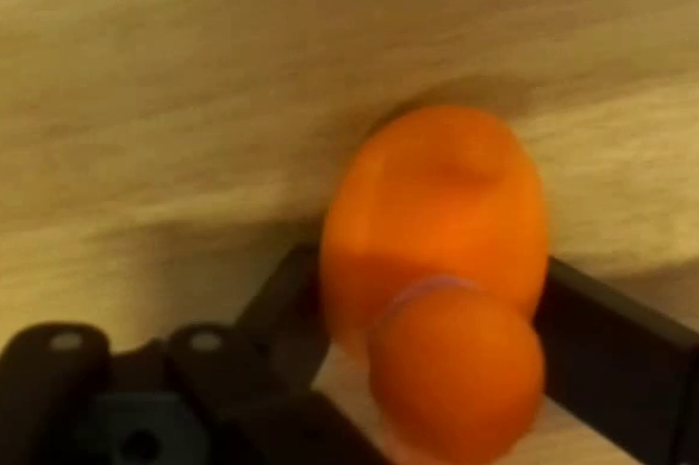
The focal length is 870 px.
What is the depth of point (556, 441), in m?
0.180
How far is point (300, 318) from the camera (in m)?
0.129
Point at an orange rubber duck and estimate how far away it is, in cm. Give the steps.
Location: (432, 249)
Endpoints: (434, 106), (434, 462)
Span in pixels = 462 - 106 = 356 px
True span ≈ 5.6 cm
Depth = focal length × true span / span in pixels = 870 × 5.6 / 356 = 13.7 cm
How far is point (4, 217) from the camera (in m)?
0.163
